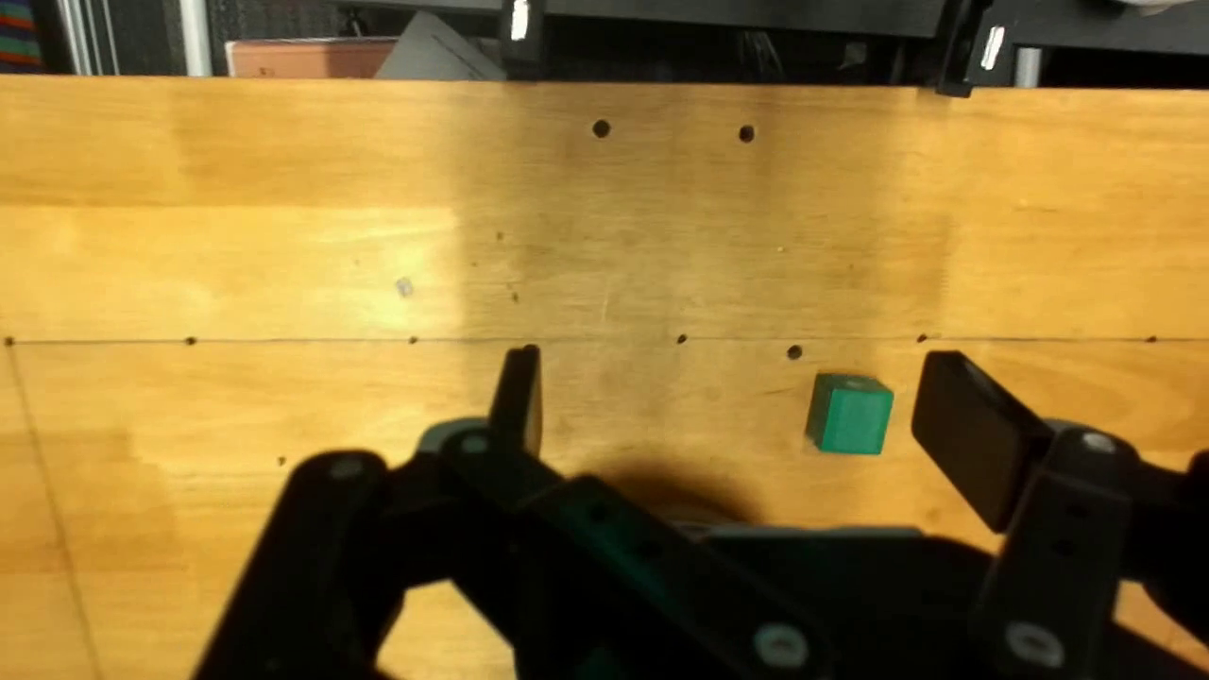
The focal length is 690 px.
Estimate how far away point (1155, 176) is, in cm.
39.4
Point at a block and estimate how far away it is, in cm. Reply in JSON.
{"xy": [855, 416], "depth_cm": 40.2}
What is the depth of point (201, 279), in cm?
39.6
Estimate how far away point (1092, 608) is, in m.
0.074
